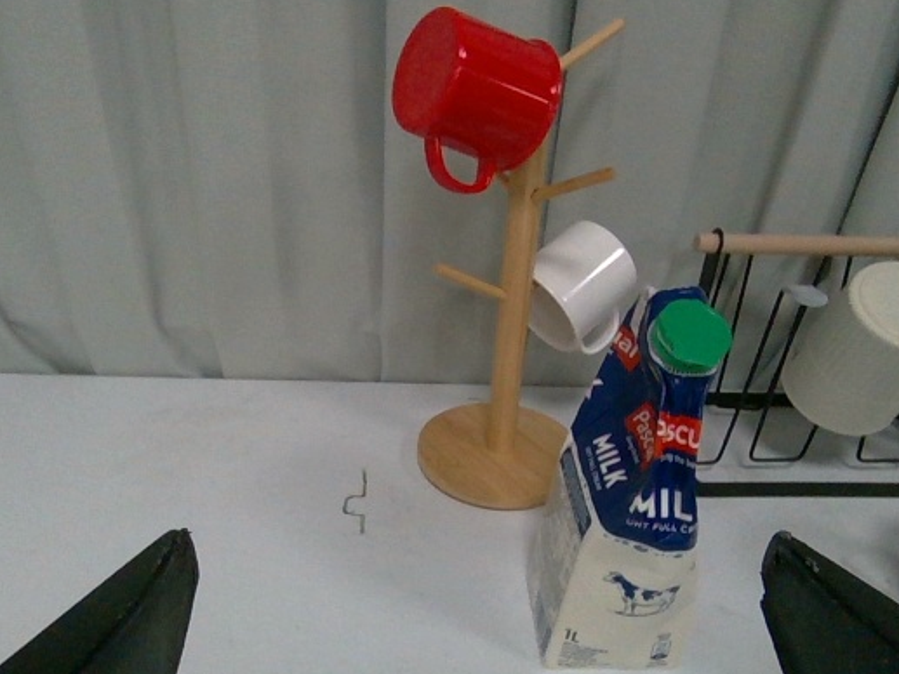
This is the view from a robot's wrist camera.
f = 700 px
<question>Would telling the robot to swing its gripper rightward in the camera frame send it toward it or away from it, with respect to the green cap @ (691,336)?</question>
<answer>toward it</answer>
<question>Suppose a cable pulls the green cap @ (691,336) and the wooden mug tree @ (486,454) toward the lens at the same speed. Does the wooden mug tree @ (486,454) arrive first?</question>
<answer>no</answer>
<question>If the left and right halves of the photo were swapped, would the white mug @ (884,337) end up in the left half?</question>
<answer>yes</answer>
<question>Would a depth camera at this viewpoint give the green cap @ (691,336) a lesser depth reading than the wooden mug tree @ (486,454)?</question>
<answer>yes</answer>
<question>Suppose the picture is drawn on a screen starting at its bottom row. Which shows up first, the green cap @ (691,336) or the wooden mug tree @ (486,454)?</question>
<answer>the wooden mug tree</answer>
<question>In a left-right mirrored copy of the photo, which side of the wooden mug tree @ (486,454) is the white mug @ (884,337) on, left or right?</question>
<answer>left</answer>
